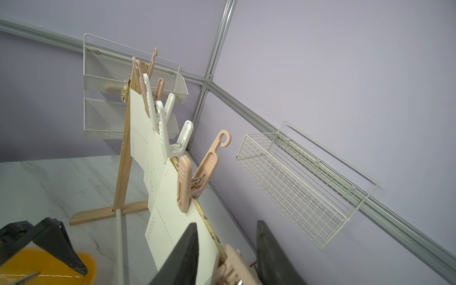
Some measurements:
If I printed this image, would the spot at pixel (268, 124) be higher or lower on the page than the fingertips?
higher
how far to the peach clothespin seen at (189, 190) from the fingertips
47 mm
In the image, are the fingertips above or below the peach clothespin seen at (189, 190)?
below
